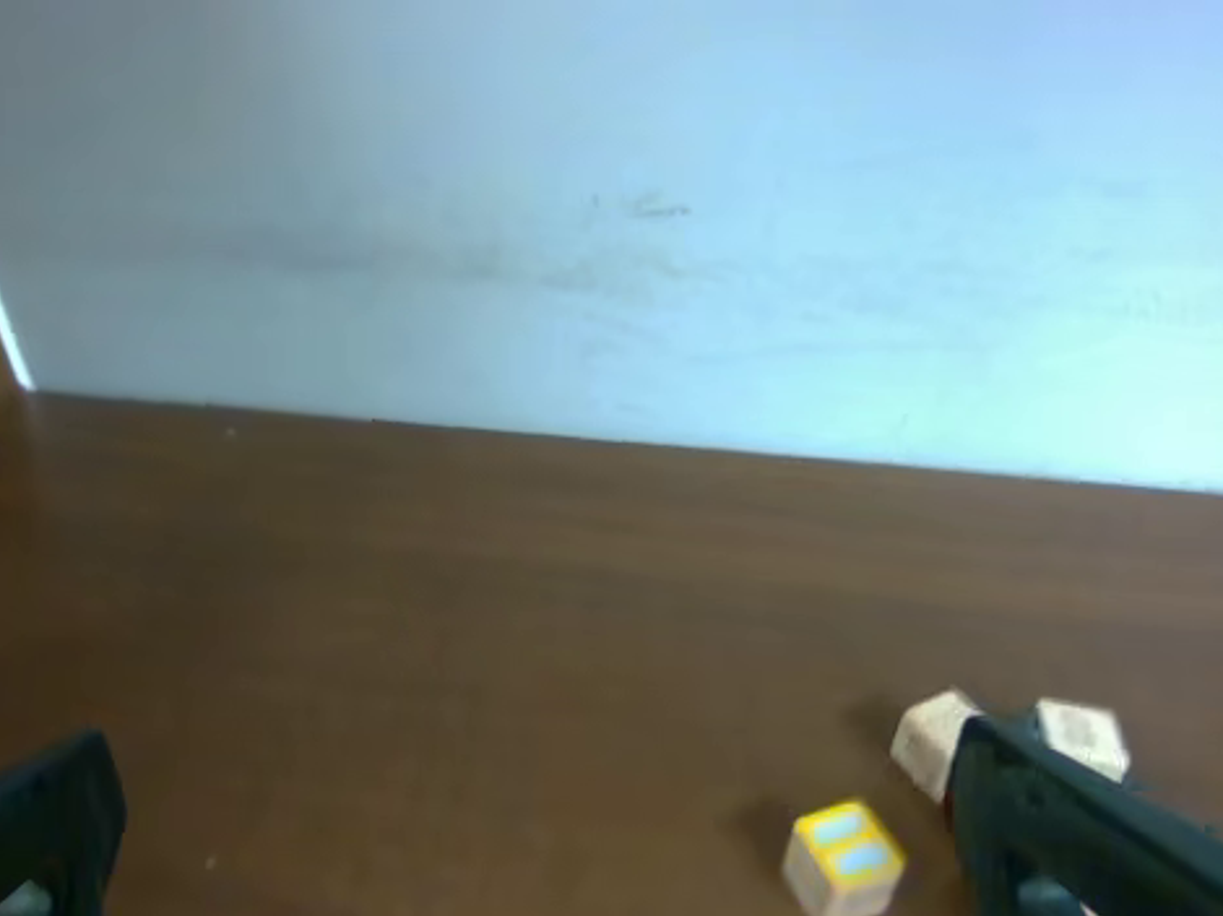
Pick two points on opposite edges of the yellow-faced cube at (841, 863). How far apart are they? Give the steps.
Actual size ~ 4.3 cm
Endpoints: (795, 892), (891, 834)
Apparent size = sqrt((891 - 795)**2 + (892 - 834)**2) = 112 px
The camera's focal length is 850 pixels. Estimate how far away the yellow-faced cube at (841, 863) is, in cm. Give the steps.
Depth = focal length * actual size / apparent size = 850 * 4.3 / 112 = 32.6 cm
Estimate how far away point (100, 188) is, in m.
0.611
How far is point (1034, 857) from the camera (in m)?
0.080
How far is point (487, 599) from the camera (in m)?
0.484
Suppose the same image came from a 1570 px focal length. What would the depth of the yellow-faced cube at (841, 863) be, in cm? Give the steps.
Depth = focal length * actual size / apparent size = 1570 * 4.3 / 112 = 60.3 cm
